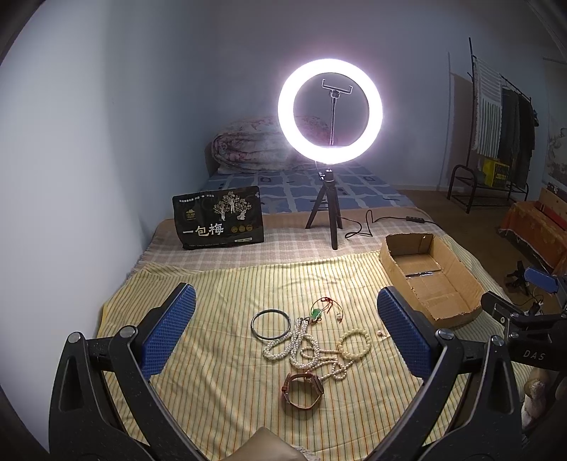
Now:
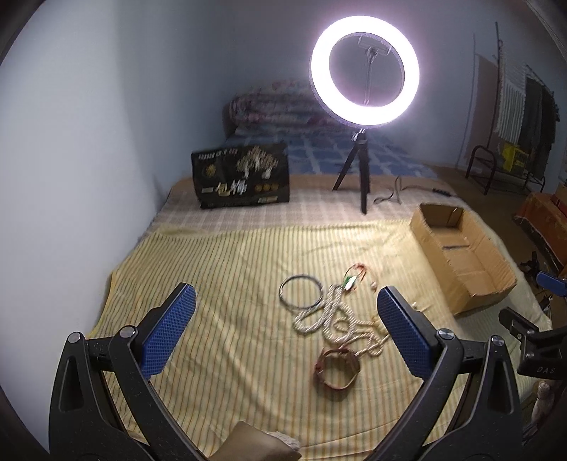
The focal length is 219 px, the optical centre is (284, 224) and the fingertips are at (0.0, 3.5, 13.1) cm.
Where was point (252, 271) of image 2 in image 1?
[227, 306]
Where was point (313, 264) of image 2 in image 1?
[282, 299]
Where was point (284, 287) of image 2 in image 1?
[256, 320]
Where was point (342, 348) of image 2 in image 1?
[307, 373]
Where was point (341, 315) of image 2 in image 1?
[307, 344]
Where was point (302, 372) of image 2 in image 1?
[271, 394]
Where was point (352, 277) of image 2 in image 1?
[318, 310]
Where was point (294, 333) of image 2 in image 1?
[264, 360]
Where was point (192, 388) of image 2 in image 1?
[175, 407]
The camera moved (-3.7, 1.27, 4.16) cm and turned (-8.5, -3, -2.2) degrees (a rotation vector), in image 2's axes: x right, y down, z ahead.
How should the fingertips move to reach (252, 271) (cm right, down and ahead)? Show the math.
Match in image 1: (227, 306)
Lens distortion: too large to triangulate
Depth: about 37.2 cm
Right of the camera: about -5.6 cm
Down from the camera: about 8.3 cm
From the fingertips = (right, down, depth) - fingertips = (-5.6, 8.3, 37.2) - (0.0, 3.5, 13.1) = (-5.6, 4.8, 24.1) cm
Would closing now pinch that exact spot? no
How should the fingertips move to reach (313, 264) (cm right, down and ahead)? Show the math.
Match in image 1: (282, 299)
Lens distortion: small
Without the rotation = (282, 299) rotated by (8.5, 3, 2.2) degrees = (291, 264)
Shift in x = 291 - 313 = -22 px
Pixels from centre = 291 - 284 = 7 px
Depth = (focal length * move right - pixels from centre * move ahead) / shift = (219 * (-3.7) - 7 * 4.16) / (-22) = (-810.3 - 29.12) / (-22) = -839.42 / (-22) = 38.2 cm
Right of the camera: about 5.1 cm
Down from the camera: about 7.1 cm
From the fingertips = (right, down, depth) - fingertips = (5.1, 7.1, 38.2) - (0.0, 3.5, 13.1) = (5.1, 3.6, 25.1) cm
Would closing now pinch that exact spot? no
